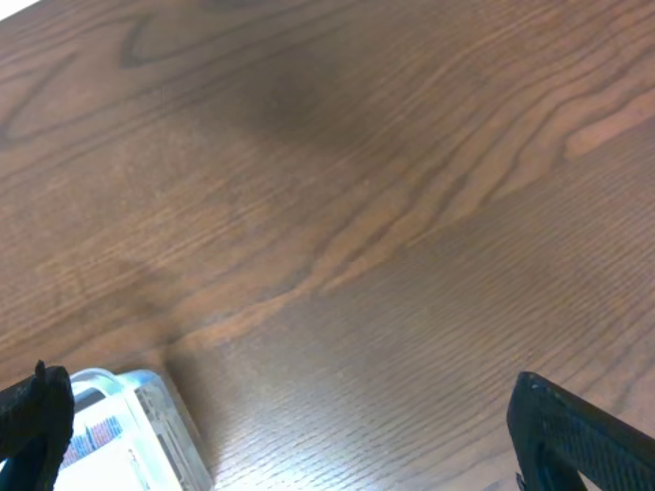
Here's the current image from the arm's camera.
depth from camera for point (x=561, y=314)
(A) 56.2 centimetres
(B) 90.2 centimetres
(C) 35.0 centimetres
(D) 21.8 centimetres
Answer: C
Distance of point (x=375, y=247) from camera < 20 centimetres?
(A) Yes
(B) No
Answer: B
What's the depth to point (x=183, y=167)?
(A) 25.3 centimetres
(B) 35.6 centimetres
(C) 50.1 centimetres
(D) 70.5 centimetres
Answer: B
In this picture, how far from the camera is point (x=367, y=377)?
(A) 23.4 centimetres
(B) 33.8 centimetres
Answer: B
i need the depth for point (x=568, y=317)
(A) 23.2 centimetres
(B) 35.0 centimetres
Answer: B
